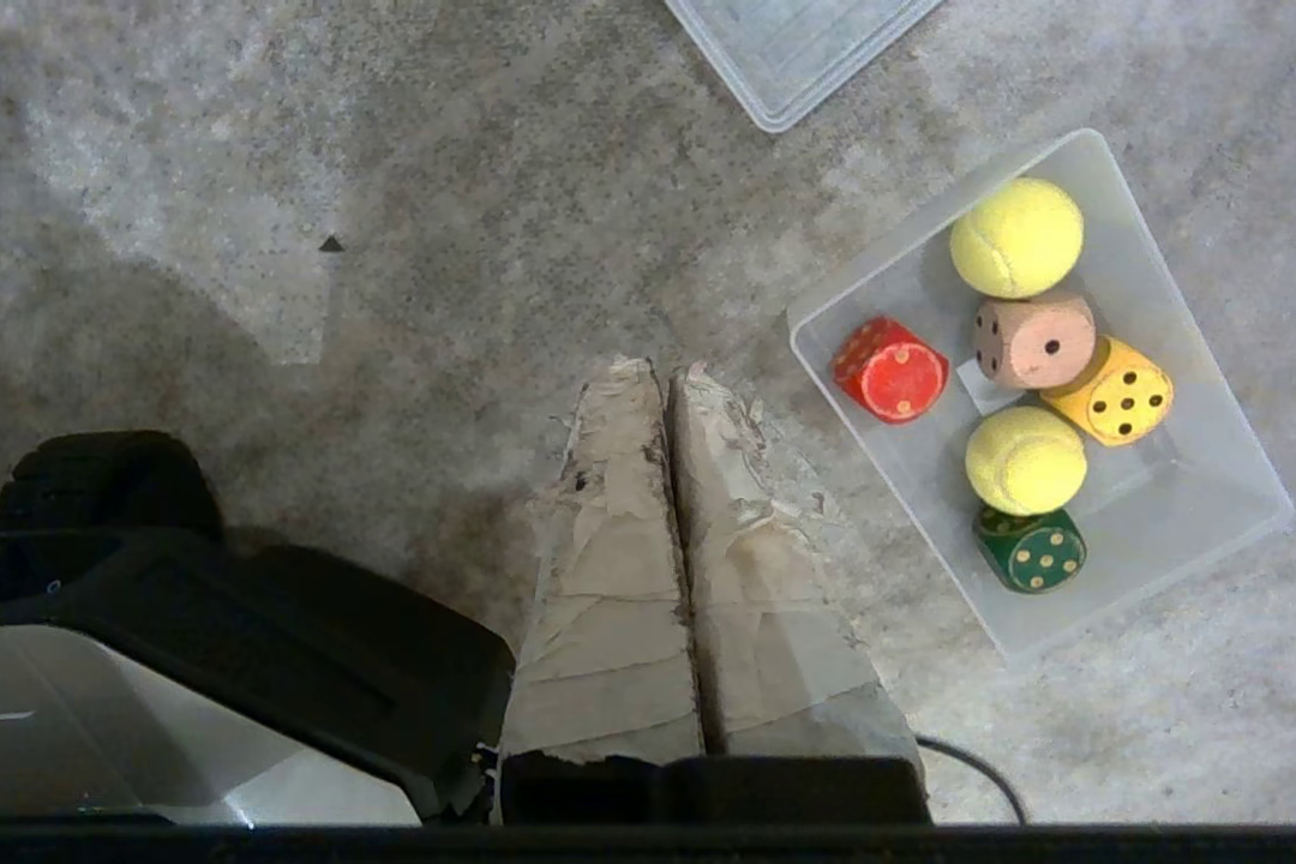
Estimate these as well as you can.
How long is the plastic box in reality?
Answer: Roughly 26.6 centimetres.
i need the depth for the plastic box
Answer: Roughly 47.5 centimetres.
